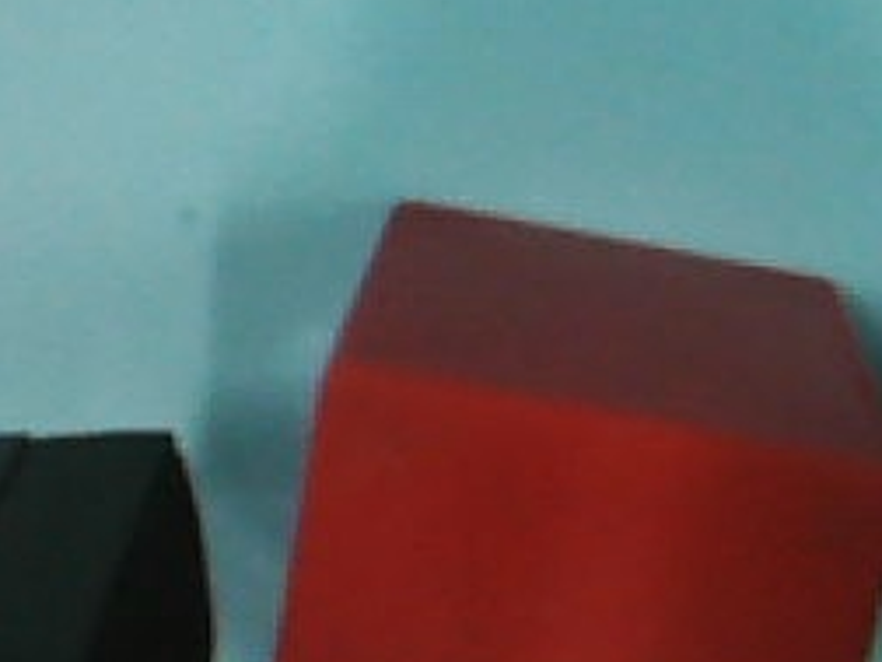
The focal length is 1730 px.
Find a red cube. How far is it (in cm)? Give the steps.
Pixel: (596, 534)
Opposite edges: (299, 544), (870, 651)
Size in the image = √((870 − 299)² + (651 − 544)²) = 581 px
Real size ≈ 3.9 cm
Depth = focal length × real size ÷ size in the image = 1730 × 3.9 ÷ 581 = 11.6 cm
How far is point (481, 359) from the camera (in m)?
0.119
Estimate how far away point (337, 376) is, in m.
0.114
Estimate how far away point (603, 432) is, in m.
0.114
